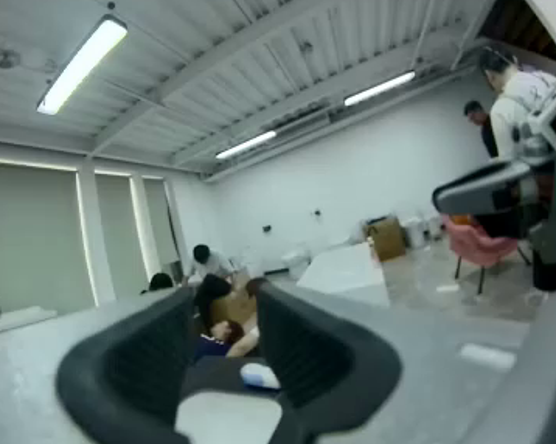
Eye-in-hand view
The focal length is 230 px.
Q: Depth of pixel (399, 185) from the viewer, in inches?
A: about 175.3 in
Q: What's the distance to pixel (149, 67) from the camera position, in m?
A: about 1.652 m
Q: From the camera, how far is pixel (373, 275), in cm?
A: about 187.9 cm
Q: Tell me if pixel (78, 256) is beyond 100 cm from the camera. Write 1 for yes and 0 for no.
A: 1
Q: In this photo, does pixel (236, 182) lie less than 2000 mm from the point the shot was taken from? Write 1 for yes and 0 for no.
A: 0
